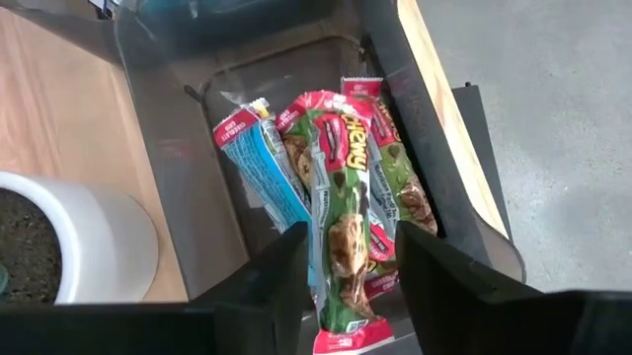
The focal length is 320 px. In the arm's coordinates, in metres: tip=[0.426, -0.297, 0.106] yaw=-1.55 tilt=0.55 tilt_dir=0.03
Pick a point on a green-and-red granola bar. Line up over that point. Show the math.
Green-and-red granola bar: pixel (345, 222)
Spot straight below the gripper: (342, 235)
Gap right in the picture ≈ 0.002 m
Gap up in the picture ≈ 0.006 m
Picture right, in the arm's axes = (cos(yaw), sin(yaw)) = (cos(-1.55), sin(-1.55)) = (0.021, -1.000)
Picture up, in the arm's axes = (-sin(yaw), cos(yaw)) = (1.000, 0.021)
Move = gap right × picture right + gap up × picture up = 0.002 × (0.021, -1.000) + 0.006 × (1.000, 0.021) = (0.006, -0.002) m
Goal = tip + move = (0.426, -0.297) + (0.006, -0.002) = (0.432, -0.299) m
Distance to move = √(0.006² + (-0.002)²) = 0.006 m
Already lined up (within 0.02 m)? 0.006 < 0.02, so yes
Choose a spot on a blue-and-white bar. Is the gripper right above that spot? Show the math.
Blue-and-white bar: pixel (263, 162)
Spot straight below the gripper: (342, 235)
Gap right in the picture ≈ -0.043 m
Gap up in the picture ≈ 0.042 m
Picture right, in the arm's axes = (cos(yaw), sin(yaw)) = (cos(-1.55), sin(-1.55)) = (0.021, -1.000)
Picture up, in the arm's axes = (-sin(yaw), cos(yaw)) = (1.000, 0.021)
Move = gap right × picture right + gap up × picture up = -0.043 × (0.021, -1.000) + 0.042 × (1.000, 0.021) = (0.041, 0.044) m
Goal = tip + move = (0.426, -0.297) + (0.041, 0.044) = (0.467, -0.253) m
Distance to move = √(0.041² + 0.044²) = 0.060 m
Lined up (within 0.02 m)? 0.060 ≥ 0.02, so no
